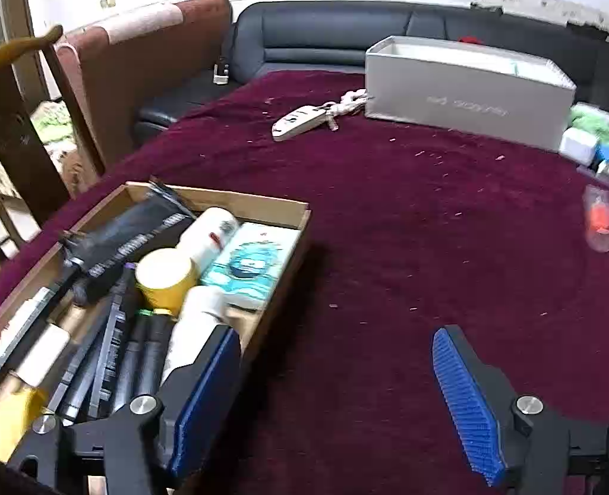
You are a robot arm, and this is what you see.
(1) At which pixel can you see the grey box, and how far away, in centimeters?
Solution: <465, 90>, 41.4 centimeters
